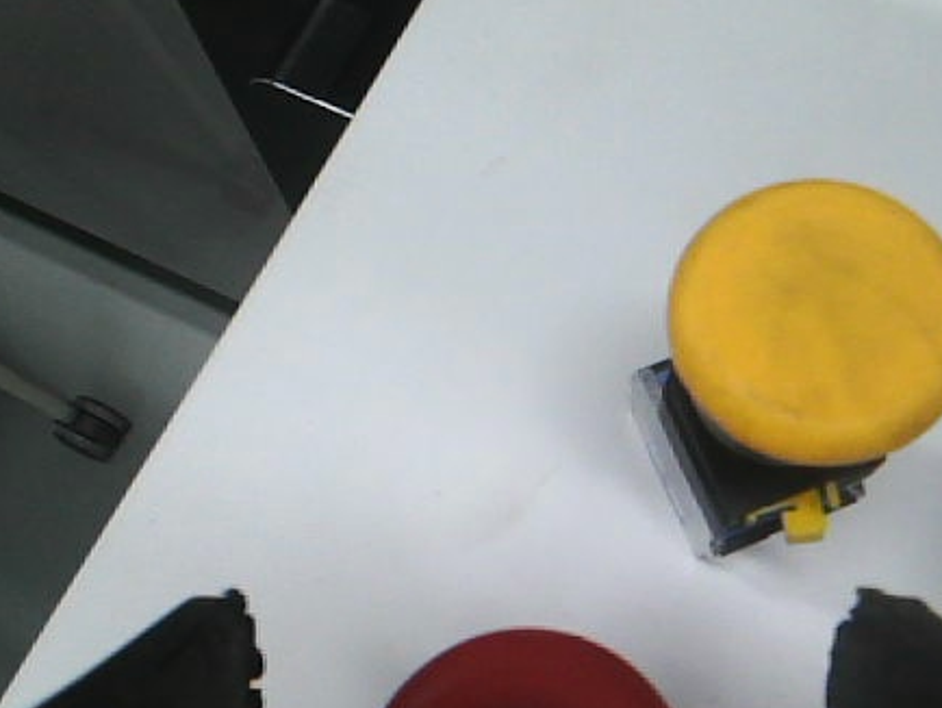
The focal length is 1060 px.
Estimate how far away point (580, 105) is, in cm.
22.9
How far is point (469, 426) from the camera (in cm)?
20.8
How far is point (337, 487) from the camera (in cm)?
20.5
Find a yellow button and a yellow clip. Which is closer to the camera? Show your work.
Yellow button: pixel (821, 315), depth ≈ 13.3 cm
Yellow clip: pixel (802, 522), depth ≈ 16.5 cm
Compare the depths: 13.3 < 16.5
Closer to the camera: yellow button
